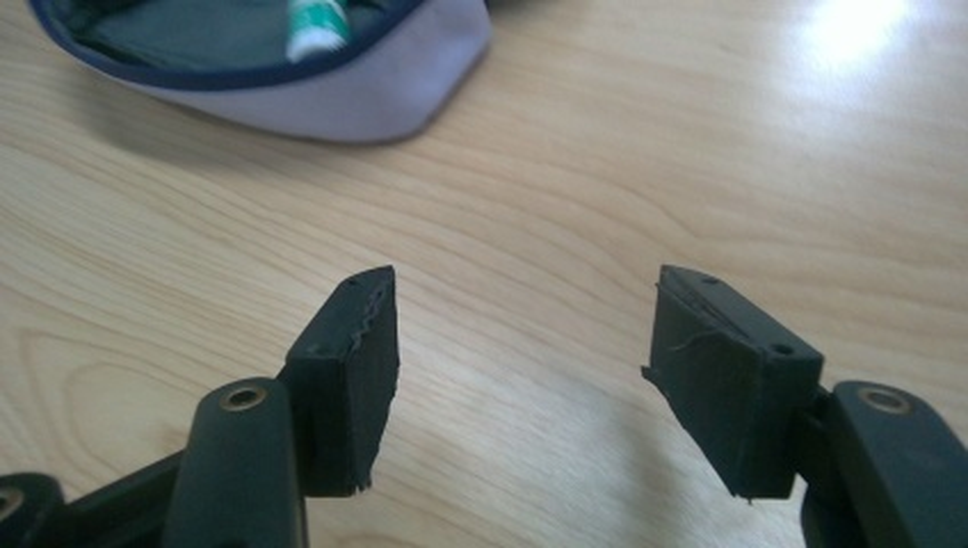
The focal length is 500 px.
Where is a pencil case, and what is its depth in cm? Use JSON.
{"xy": [190, 51], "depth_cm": 24.1}
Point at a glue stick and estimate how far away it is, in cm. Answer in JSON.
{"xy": [318, 23], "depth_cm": 19.1}
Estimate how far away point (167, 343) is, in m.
0.148
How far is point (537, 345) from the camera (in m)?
0.135
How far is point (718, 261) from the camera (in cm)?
14.5
